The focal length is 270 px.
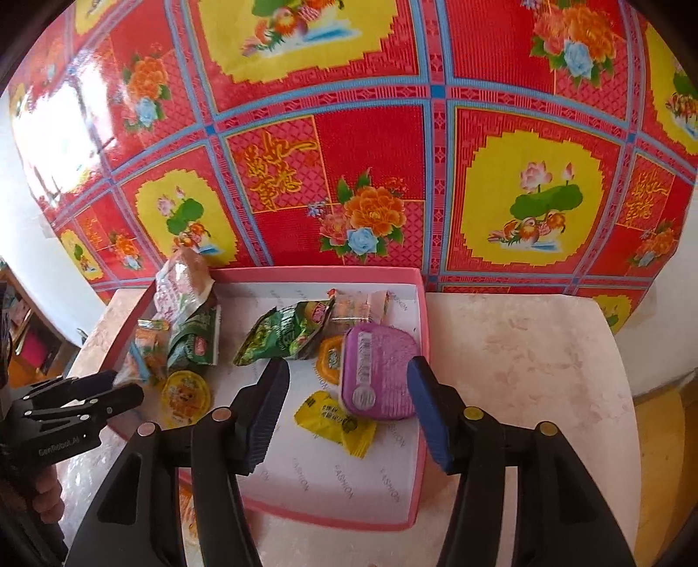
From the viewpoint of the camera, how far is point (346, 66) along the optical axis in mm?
108

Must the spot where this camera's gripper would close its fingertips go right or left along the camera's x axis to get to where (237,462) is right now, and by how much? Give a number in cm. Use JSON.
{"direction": "left", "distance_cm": 3.3}

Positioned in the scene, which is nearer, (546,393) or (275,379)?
(275,379)

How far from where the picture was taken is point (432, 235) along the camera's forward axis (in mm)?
186

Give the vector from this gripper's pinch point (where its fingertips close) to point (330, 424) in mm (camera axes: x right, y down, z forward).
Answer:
(-12, 38, 8)

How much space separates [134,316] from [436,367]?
29.1cm

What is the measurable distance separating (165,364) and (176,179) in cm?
16.0

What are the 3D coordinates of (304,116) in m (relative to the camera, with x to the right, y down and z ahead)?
(-0.028, -0.106, 0.135)

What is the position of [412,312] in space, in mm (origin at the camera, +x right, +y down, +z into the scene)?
(47, 16, 202)

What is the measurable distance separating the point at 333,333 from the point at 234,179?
0.440 ft

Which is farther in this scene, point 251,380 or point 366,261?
point 366,261

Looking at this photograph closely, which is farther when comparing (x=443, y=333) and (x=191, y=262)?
(x=191, y=262)

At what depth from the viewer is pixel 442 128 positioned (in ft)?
0.417

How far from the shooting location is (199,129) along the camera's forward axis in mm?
142

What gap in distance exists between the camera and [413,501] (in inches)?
3.73

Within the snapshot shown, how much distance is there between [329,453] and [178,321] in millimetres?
157

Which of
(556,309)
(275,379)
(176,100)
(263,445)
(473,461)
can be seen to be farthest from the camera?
(556,309)

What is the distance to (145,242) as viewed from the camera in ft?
0.760

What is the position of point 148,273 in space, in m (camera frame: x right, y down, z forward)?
(-0.260, -0.024, 0.272)

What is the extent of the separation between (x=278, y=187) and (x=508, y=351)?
0.663 feet

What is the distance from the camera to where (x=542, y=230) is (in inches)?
6.23

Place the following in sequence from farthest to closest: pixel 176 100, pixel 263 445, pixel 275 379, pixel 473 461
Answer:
pixel 176 100 → pixel 275 379 → pixel 263 445 → pixel 473 461

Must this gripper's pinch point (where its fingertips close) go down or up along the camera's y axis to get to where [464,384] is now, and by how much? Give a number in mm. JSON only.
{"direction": "down", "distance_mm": 24}

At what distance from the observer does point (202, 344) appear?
0.170m

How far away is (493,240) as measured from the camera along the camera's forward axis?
17.6 centimetres

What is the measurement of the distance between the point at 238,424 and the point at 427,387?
0.214ft

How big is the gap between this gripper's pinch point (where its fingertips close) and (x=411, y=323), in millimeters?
81
